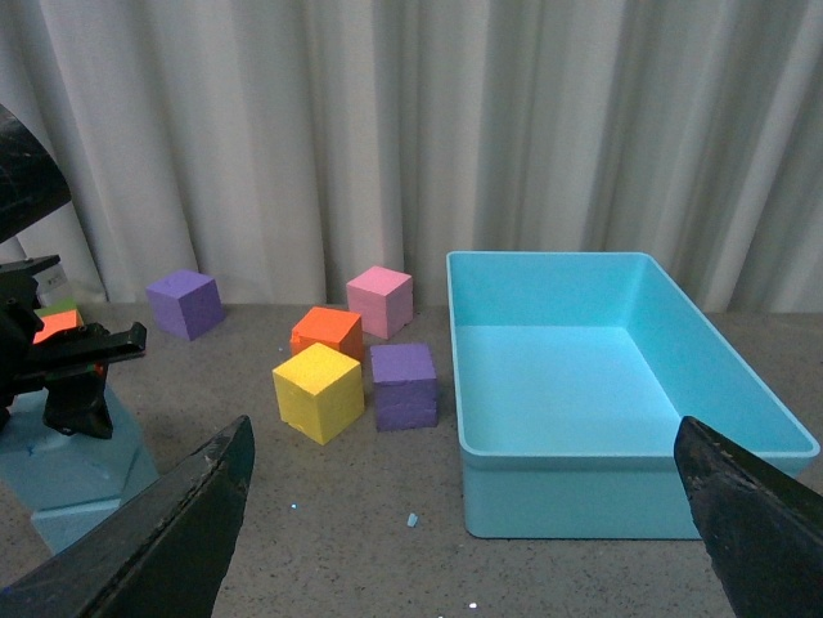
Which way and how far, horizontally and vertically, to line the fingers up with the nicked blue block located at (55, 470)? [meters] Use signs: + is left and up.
[0.227, -0.168]
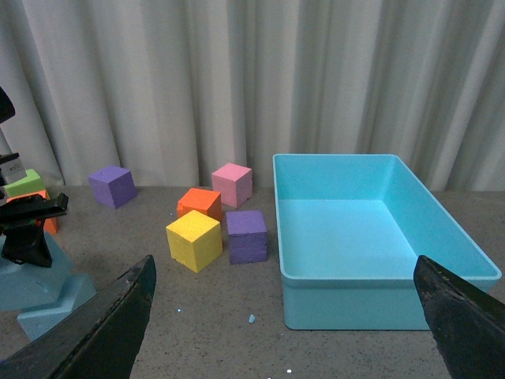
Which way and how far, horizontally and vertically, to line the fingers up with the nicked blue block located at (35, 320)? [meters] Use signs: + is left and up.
[0.243, -0.217]
